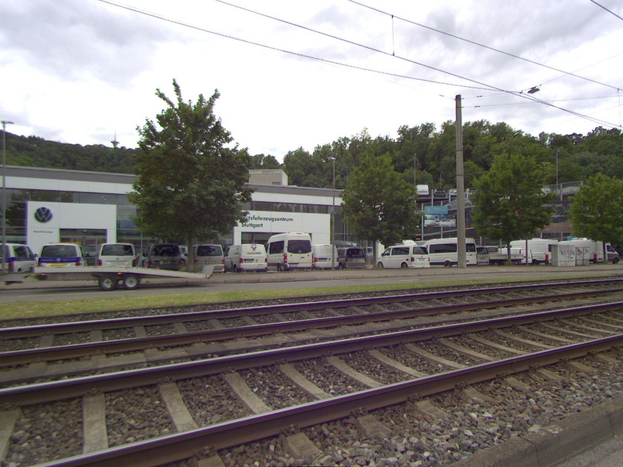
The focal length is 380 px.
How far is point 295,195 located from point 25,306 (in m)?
28.6

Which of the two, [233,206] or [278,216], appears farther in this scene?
[278,216]

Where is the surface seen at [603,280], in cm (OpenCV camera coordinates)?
(1102, 172, 1444)

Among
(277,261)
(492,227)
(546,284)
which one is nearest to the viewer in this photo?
(546,284)

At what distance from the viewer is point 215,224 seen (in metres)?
19.4

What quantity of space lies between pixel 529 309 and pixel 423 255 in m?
21.2

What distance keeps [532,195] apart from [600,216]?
11.0 metres

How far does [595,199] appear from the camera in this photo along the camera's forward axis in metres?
35.1

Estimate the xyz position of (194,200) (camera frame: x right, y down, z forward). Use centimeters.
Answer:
(-542, -147, 1784)

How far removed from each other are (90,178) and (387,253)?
23.6m

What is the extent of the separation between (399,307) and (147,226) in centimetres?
1338

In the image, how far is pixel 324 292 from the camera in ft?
31.9

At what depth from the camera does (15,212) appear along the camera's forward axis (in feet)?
123

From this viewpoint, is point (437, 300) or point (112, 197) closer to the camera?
point (437, 300)

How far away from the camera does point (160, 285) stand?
14.5m

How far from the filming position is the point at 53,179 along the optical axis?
2784 cm

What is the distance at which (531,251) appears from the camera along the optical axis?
3489cm

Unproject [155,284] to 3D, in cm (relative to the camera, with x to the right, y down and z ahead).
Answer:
(-619, 193, 1520)

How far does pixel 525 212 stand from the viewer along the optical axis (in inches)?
1100

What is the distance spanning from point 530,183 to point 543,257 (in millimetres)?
8681

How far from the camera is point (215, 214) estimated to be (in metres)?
18.9

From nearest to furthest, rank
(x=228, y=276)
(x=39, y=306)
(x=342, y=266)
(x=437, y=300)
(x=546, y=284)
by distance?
(x=39, y=306) < (x=437, y=300) < (x=546, y=284) < (x=228, y=276) < (x=342, y=266)

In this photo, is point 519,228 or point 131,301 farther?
point 519,228
